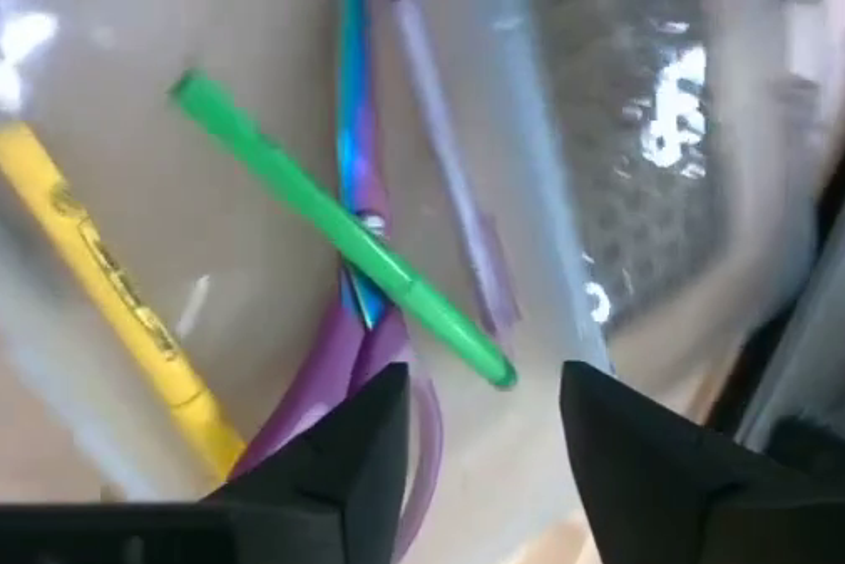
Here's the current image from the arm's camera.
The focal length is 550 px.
alignment offset from the tool axis to the yellow marker located at column 104, row 287 ... left 9.9 centimeters, up 1.0 centimeters
gripper lateral delta to the green marker located at column 332, row 226 ... left 4.2 centimeters
alignment offset from the tool axis to the box located at column 153, row 205 ... left 9.0 centimeters, up 2.9 centimeters
lens-to-green marker located at column 332, row 226 distance ... 15.1 centimeters
